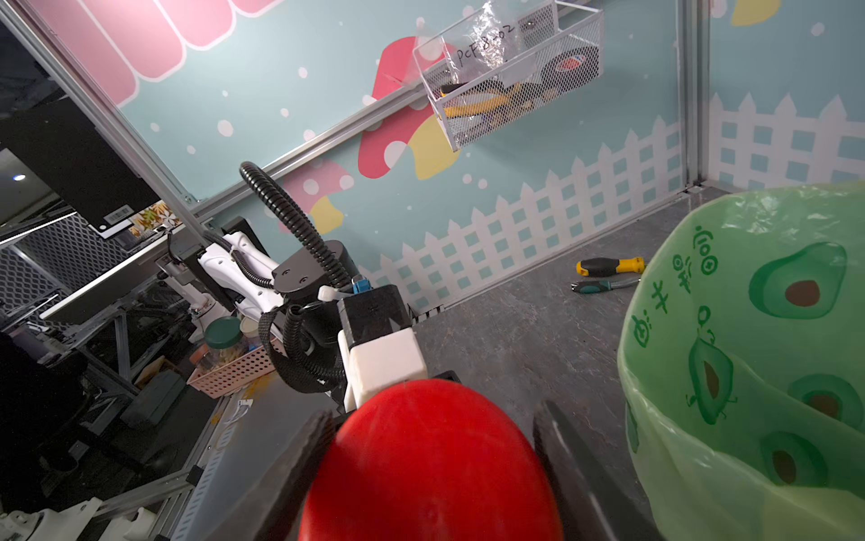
the green-bagged bin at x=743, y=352 L/R of the fingertips ... Right.
the green-bagged bin forward distance from tips along the gripper's pointing direction ... 12.9 centimeters.
